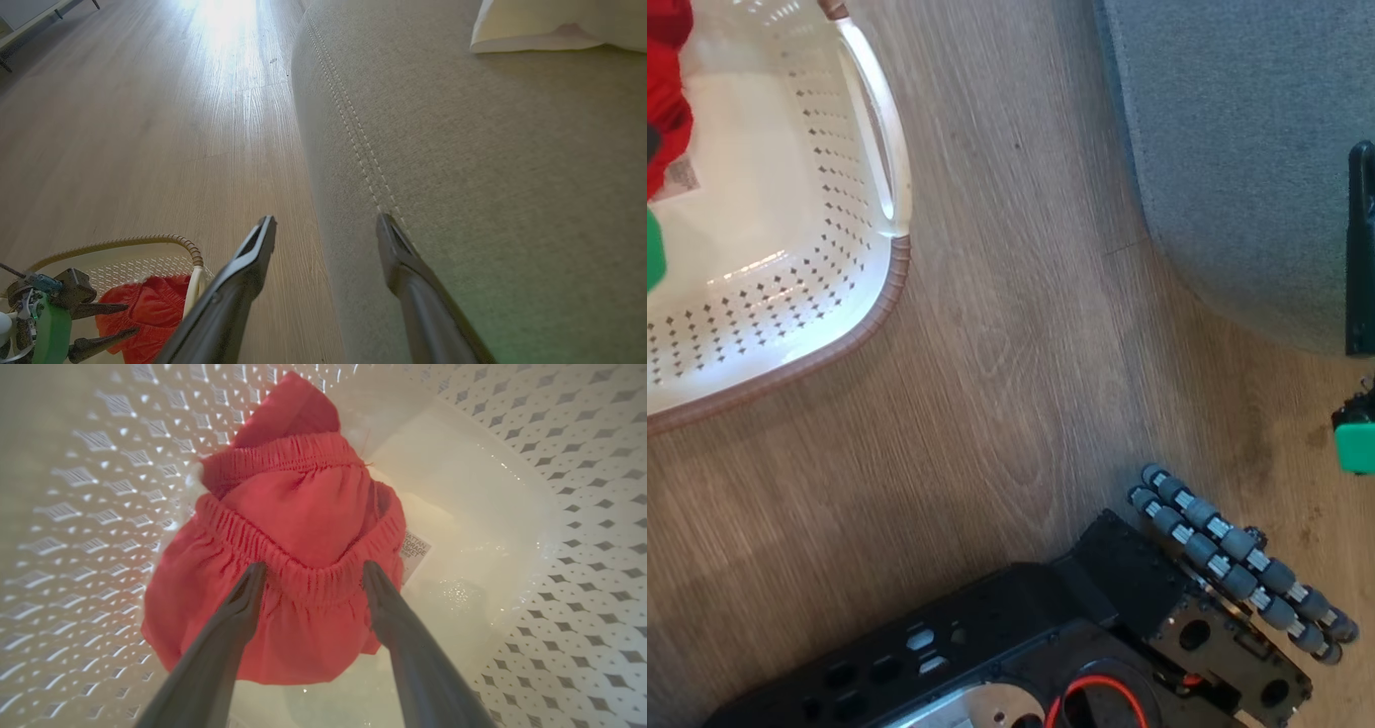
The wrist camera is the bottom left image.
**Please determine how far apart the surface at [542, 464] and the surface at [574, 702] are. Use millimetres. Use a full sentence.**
The estimated distance from the surface at [574, 702] to the surface at [542, 464] is 116mm.

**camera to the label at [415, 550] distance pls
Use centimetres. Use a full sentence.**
Measured from the camera, the label at [415, 550] is 16.2cm away.

